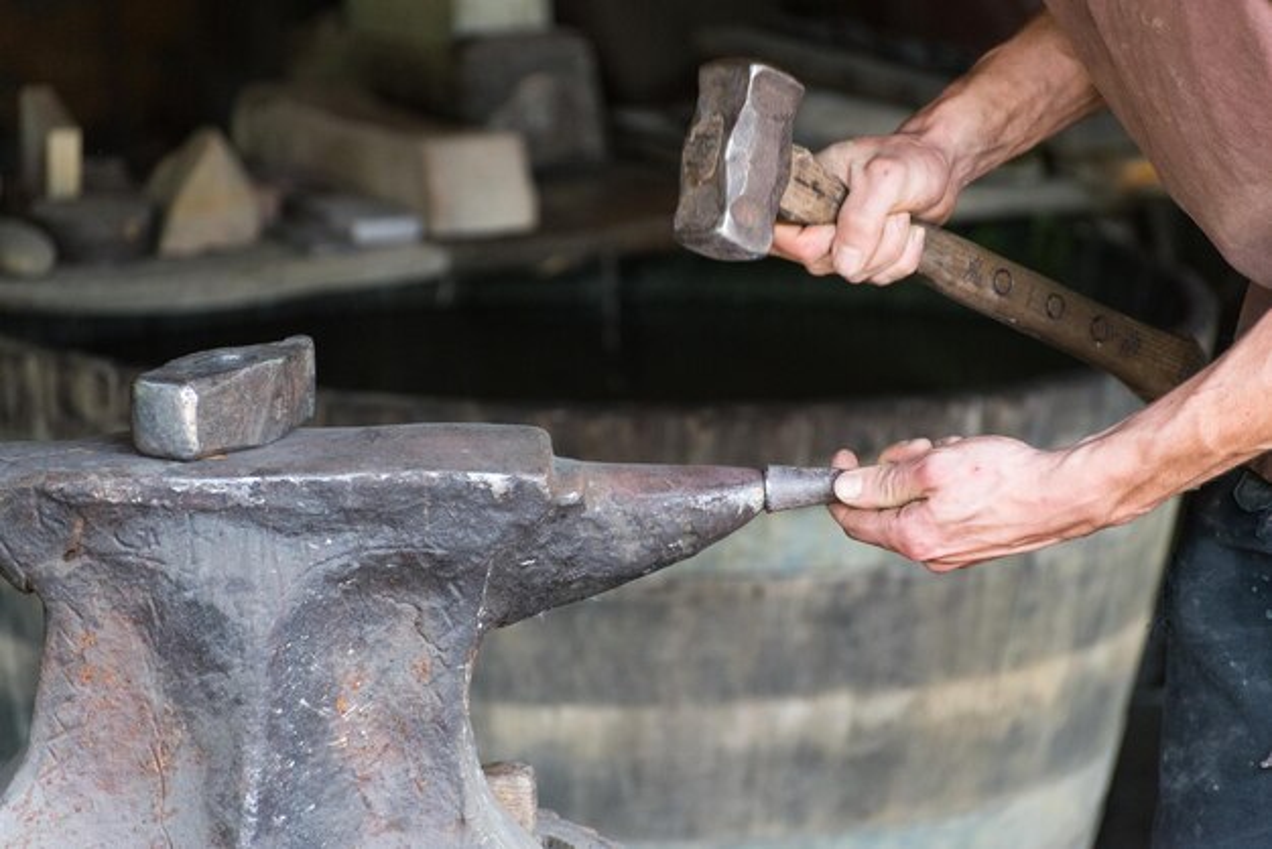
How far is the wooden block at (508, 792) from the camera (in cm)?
182.9
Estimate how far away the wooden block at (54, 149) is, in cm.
398.7
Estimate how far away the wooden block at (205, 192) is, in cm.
378.5
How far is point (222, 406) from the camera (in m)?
1.606
